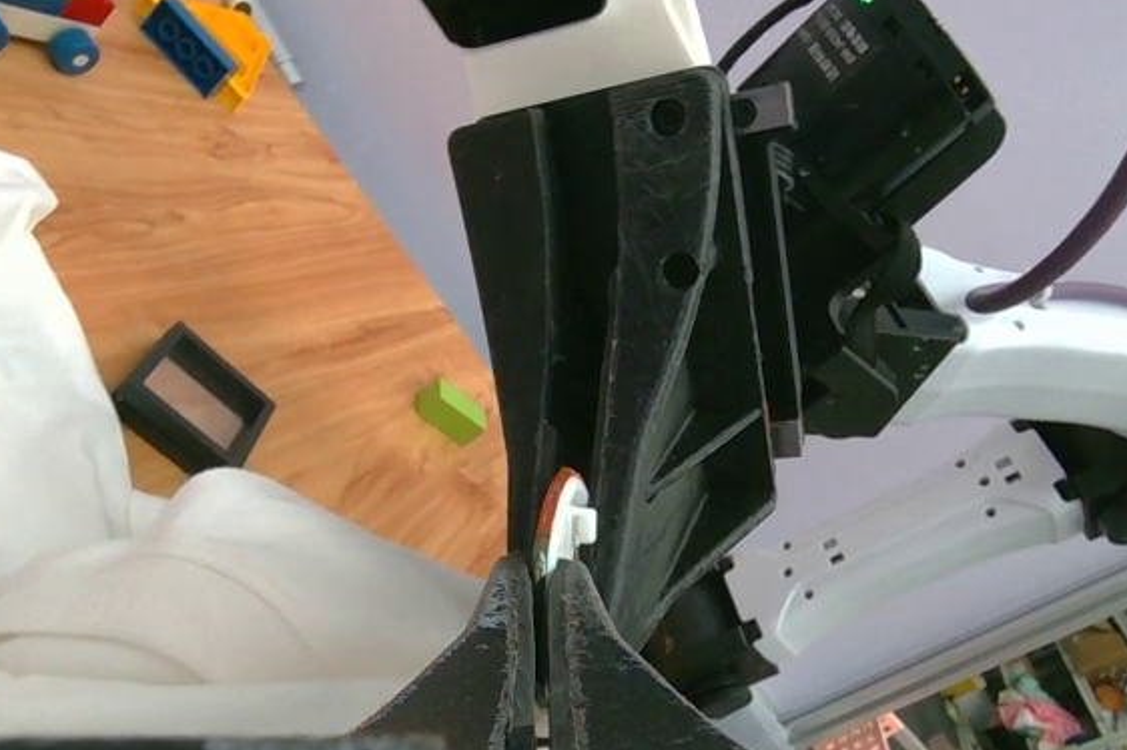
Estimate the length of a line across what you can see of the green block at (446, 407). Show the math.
Real size ≈ 5.7 cm
Edge pixels: (421, 389), (481, 433)
Apparent size = √((481 − 421)² + (433 − 389)²) = 74 px
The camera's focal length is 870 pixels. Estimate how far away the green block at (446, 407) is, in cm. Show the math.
Depth = focal length × real size / apparent size = 870 × 5.7 / 74 = 67.0 cm
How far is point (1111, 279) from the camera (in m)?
0.702
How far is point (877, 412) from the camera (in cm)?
32.2
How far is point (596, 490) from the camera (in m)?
0.170
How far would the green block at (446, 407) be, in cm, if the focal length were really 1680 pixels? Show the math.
Depth = focal length × real size / apparent size = 1680 × 5.7 / 74 = 129.4 cm
